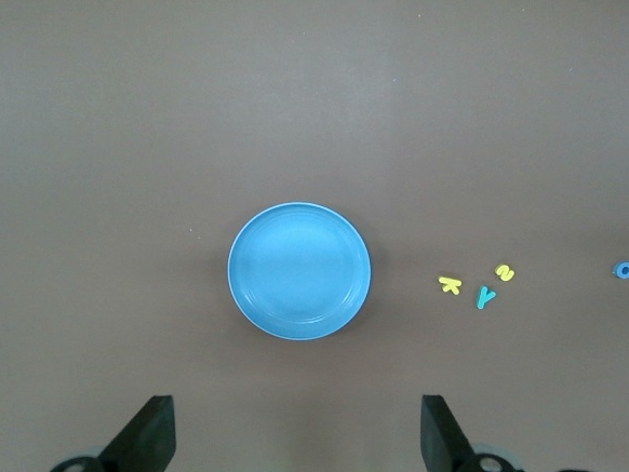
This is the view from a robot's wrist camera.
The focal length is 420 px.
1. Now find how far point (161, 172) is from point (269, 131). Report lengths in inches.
6.3 in
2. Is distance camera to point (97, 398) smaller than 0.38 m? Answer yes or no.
No
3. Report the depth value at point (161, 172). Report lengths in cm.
58.5 cm
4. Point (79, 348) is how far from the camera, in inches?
25.0 in
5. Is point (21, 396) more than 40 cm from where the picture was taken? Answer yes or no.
Yes
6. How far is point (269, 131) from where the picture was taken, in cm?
57.3 cm
